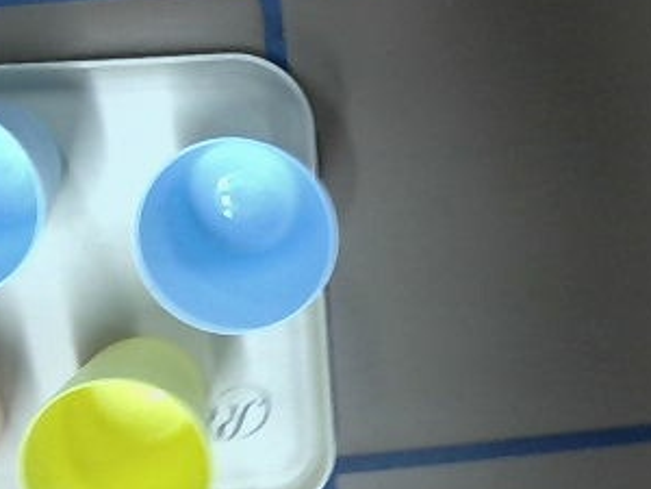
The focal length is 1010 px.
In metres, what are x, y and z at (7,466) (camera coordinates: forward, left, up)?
(0.476, 0.148, -0.103)

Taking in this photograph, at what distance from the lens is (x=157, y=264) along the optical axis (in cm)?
38.8

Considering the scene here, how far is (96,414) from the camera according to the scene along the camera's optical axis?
1.447 ft

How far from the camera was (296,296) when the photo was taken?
0.390 metres

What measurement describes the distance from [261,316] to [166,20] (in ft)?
0.472

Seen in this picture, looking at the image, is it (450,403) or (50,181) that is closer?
(50,181)

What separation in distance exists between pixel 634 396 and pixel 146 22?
291mm

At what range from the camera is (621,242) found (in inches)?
18.66

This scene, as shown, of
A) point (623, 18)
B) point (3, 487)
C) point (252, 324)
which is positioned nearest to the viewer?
point (252, 324)

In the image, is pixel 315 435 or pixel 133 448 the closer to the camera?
pixel 133 448

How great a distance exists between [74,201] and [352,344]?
0.475ft

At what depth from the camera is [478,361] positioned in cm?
48.5

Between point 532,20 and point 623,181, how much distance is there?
3.41 inches

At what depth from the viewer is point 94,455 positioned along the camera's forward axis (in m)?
0.442

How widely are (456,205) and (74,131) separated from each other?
0.580 ft

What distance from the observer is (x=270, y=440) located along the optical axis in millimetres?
486

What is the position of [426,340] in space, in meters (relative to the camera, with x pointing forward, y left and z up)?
(0.481, -0.048, -0.045)

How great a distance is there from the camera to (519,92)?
1.492 feet

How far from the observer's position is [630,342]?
486 mm

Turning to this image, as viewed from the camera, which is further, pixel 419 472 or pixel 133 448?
pixel 419 472

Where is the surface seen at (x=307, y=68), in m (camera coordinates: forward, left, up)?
(0.447, 0.008, 0.079)

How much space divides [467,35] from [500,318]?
134 mm

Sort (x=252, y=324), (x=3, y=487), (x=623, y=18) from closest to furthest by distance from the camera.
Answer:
(x=252, y=324)
(x=623, y=18)
(x=3, y=487)
